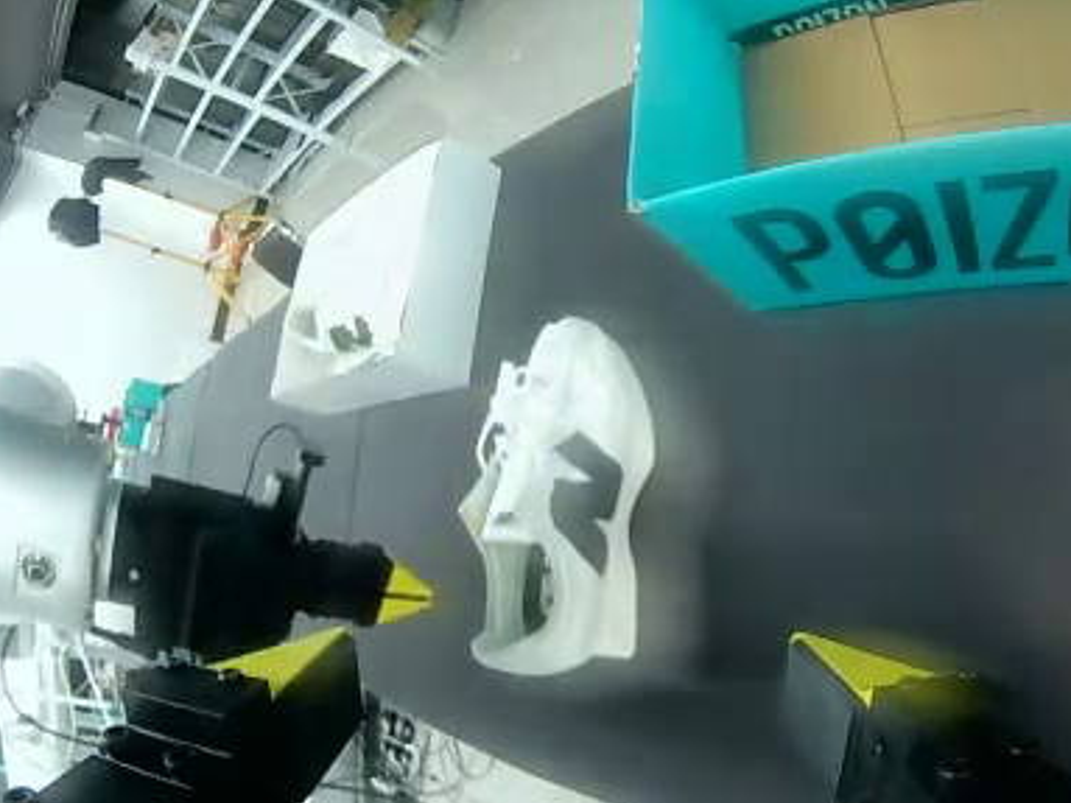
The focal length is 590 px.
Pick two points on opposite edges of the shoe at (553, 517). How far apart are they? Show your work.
Actual span ~ 28.3 cm
Opposite edges: (538, 675), (572, 319)
Apparent span = sqrt((572 - 538)**2 + (675 - 319)**2) = 358 px
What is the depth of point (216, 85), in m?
2.941
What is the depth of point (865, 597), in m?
0.335
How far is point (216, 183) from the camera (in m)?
4.034
